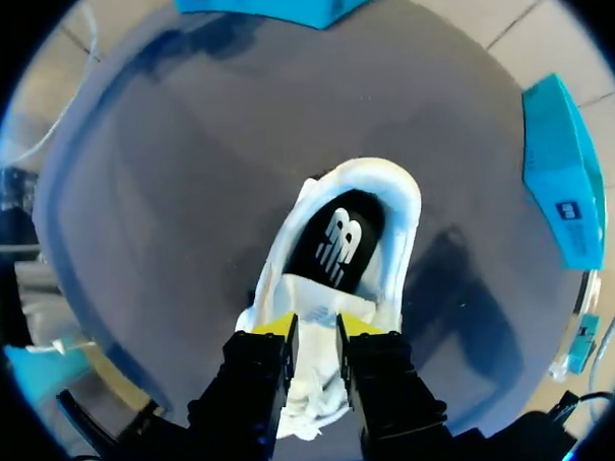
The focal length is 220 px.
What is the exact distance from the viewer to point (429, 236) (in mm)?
214

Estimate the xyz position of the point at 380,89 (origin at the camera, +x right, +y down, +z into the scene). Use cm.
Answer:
(8.9, -17.7, 21.4)

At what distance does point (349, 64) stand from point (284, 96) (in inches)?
4.02

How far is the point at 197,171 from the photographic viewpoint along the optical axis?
20.8 centimetres

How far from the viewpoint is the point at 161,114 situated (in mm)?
208

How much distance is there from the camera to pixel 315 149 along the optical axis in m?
0.21

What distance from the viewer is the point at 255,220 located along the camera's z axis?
0.687 ft

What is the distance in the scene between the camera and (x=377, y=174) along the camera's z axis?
9.6 centimetres

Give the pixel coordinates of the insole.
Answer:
[335,242]

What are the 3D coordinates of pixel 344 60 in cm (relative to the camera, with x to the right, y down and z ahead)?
(4.5, -22.6, 21.4)

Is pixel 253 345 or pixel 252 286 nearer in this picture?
pixel 253 345

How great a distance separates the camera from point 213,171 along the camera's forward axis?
0.21 metres

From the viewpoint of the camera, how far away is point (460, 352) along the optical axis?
214 millimetres

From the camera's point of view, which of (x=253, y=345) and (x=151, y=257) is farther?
(x=151, y=257)

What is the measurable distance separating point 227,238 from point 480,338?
1.241ft

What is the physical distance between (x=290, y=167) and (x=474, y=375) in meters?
0.43

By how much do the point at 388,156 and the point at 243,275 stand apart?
200 millimetres
